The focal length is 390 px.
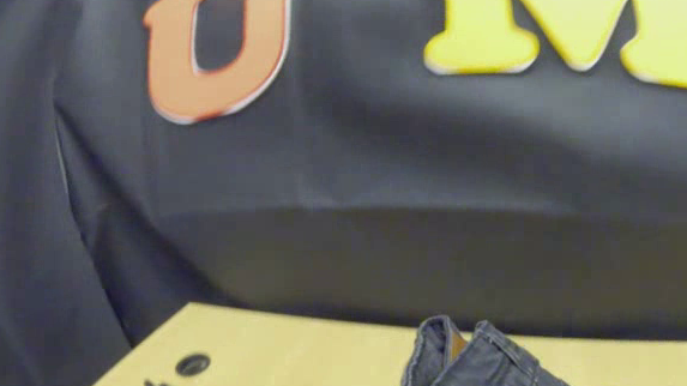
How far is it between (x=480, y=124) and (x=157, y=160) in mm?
429

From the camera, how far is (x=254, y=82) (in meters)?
0.47

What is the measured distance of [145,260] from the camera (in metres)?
0.58

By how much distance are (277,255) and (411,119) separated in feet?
0.90

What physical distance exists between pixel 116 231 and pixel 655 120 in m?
0.76

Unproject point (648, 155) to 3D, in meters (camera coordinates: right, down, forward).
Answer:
(0.301, -0.068, 0.306)

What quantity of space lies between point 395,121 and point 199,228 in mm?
320

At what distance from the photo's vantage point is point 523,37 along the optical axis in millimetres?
351

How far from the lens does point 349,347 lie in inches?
17.64

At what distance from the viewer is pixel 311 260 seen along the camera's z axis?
50.9 cm

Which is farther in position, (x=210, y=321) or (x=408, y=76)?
(x=210, y=321)

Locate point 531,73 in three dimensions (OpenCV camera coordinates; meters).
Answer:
(0.184, -0.154, 0.355)

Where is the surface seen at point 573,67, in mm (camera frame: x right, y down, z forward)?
(223, -165, 333)

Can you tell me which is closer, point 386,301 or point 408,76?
point 408,76

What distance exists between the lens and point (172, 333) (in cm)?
52.7

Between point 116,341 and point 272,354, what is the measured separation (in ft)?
1.43

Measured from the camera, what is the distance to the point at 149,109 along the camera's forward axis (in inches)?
19.84

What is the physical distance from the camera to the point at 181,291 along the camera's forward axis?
1.956 ft

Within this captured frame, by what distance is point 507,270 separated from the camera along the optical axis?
1.330 feet

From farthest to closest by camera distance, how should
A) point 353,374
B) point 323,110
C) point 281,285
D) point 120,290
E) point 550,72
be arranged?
point 120,290 > point 281,285 > point 323,110 > point 353,374 > point 550,72

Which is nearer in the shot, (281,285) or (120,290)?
(281,285)

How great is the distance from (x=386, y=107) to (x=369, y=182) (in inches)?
4.00

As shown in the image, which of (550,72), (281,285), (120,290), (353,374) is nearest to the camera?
(550,72)
